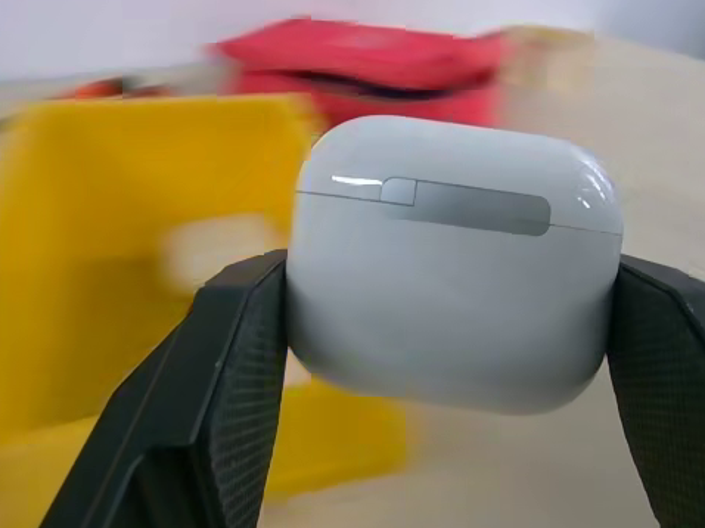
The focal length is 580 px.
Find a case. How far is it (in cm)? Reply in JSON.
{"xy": [450, 263], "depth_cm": 8.6}
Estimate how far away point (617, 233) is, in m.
0.09
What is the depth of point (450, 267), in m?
0.09
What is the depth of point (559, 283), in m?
0.09
